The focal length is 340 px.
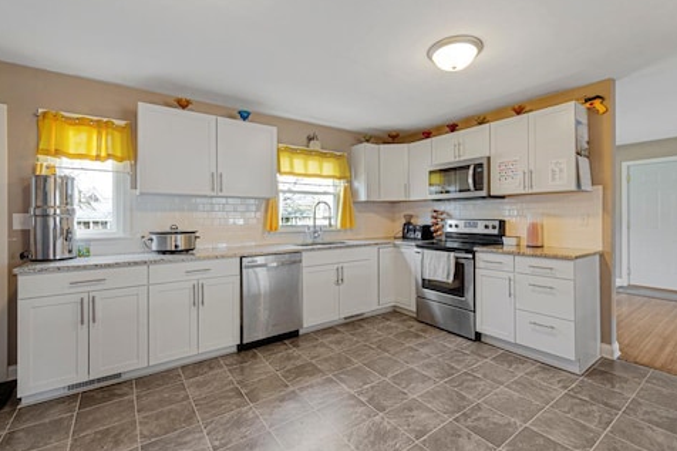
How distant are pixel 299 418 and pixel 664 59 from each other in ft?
11.9

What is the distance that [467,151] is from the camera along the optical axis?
12.1 feet

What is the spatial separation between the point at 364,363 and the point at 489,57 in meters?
2.59

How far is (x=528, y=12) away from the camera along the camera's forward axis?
187cm

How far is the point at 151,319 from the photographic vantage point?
274 cm

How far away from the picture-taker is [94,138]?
2.90 meters

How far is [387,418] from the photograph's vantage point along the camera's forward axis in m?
2.10

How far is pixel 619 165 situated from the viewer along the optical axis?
5.24 m

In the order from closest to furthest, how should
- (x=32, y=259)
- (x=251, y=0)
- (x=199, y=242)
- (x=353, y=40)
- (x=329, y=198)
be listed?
1. (x=251, y=0)
2. (x=353, y=40)
3. (x=32, y=259)
4. (x=199, y=242)
5. (x=329, y=198)

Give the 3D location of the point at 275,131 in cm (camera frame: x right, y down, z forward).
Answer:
(-65, -100, 361)

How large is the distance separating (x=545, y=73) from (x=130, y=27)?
305cm

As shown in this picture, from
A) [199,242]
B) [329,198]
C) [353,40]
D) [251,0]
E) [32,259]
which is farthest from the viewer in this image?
[329,198]

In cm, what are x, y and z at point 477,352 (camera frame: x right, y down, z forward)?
(125, 113, 304)

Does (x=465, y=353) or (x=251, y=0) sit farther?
(x=465, y=353)

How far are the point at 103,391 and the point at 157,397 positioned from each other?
0.44 metres

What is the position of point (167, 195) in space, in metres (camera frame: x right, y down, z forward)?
(-1.60, -0.29, 3.30)

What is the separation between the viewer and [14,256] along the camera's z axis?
2.72 metres

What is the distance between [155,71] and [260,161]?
1164 mm

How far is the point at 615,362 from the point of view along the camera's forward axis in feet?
9.09

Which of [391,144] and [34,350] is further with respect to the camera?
[391,144]

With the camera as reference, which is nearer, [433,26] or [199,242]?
[433,26]

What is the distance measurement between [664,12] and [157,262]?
373 cm

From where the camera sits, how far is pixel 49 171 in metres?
2.77
